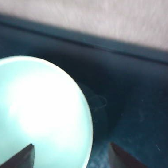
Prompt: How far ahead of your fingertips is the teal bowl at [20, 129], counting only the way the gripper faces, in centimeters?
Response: About 8.0 centimeters, forward only.

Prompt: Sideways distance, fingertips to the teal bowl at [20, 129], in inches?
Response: For the teal bowl at [20, 129]: 2.1 inches left.

